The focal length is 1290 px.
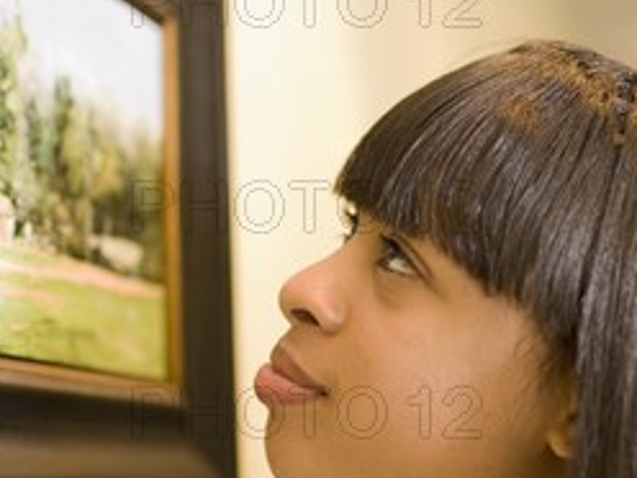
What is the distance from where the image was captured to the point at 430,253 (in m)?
1.04

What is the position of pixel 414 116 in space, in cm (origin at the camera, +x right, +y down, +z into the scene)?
(8, -10, 108)

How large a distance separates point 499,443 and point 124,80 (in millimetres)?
508

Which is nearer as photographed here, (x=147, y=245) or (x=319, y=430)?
(x=319, y=430)

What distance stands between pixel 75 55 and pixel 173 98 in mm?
181

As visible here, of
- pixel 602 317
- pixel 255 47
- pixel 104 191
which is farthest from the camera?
pixel 255 47

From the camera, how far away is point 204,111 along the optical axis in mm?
1385

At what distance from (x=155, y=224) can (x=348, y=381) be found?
12.9 inches

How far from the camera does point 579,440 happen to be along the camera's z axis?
3.23 ft

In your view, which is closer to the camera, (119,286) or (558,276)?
(558,276)

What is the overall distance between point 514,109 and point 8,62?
417 mm

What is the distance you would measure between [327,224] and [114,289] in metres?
0.67

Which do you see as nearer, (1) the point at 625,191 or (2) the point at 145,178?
(1) the point at 625,191

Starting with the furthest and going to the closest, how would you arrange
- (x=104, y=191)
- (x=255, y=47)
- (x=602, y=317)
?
(x=255, y=47), (x=104, y=191), (x=602, y=317)

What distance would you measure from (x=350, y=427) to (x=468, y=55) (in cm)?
149

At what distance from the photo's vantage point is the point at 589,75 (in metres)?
1.11

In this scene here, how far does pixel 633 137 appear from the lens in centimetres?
104

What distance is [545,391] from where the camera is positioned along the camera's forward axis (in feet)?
3.40

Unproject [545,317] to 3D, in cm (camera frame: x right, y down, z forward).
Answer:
(18, 6, 101)

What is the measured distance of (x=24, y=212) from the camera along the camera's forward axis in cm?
107

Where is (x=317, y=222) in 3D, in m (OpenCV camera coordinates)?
(0.00, -0.02, 1.80)

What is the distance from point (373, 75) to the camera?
200 cm

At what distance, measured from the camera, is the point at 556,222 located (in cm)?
100
